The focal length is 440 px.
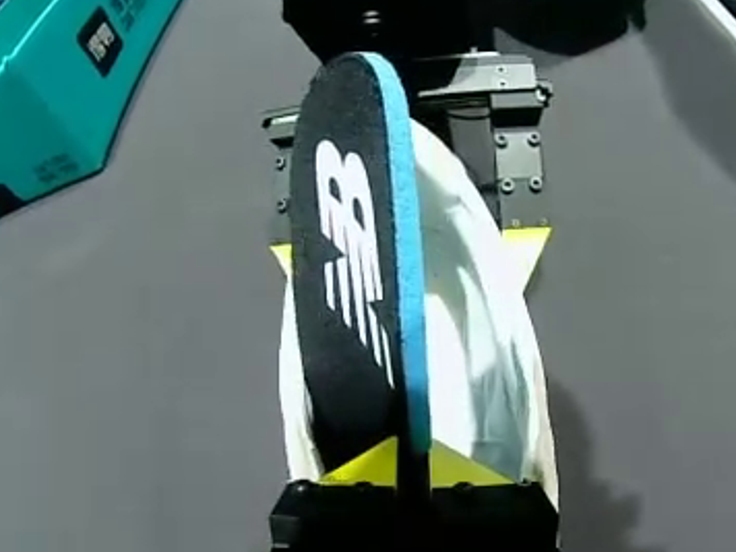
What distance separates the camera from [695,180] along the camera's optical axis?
22.1cm

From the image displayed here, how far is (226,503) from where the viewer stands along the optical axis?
8.03 inches

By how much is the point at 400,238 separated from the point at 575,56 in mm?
285

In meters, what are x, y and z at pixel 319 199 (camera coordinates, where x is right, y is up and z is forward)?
(-0.015, 0.024, 0.134)

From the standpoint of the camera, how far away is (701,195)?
21.6cm

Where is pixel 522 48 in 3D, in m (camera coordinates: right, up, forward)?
(0.115, 0.179, 0.294)

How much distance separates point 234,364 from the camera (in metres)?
0.23

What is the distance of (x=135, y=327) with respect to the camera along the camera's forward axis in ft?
0.85

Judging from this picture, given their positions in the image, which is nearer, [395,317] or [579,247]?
[395,317]

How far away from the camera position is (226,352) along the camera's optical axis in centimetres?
23.8

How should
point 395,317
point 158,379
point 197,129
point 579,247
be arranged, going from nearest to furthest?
point 395,317 → point 579,247 → point 158,379 → point 197,129

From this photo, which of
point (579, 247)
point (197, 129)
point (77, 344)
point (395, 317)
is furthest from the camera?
point (197, 129)

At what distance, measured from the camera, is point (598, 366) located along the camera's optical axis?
0.19 m

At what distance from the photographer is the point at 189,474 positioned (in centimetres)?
21.4

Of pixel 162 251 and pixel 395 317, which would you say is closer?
pixel 395 317

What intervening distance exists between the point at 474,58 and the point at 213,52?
12.16 inches

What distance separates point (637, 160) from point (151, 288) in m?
0.33

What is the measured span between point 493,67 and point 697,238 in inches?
6.45

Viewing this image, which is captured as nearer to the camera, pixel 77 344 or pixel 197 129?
pixel 77 344

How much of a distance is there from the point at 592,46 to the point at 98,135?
42.8 centimetres

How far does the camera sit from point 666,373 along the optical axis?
0.600 ft

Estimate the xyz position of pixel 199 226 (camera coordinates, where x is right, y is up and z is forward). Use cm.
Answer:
(-11.4, 3.3, 27.9)

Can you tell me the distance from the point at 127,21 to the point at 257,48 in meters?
0.16
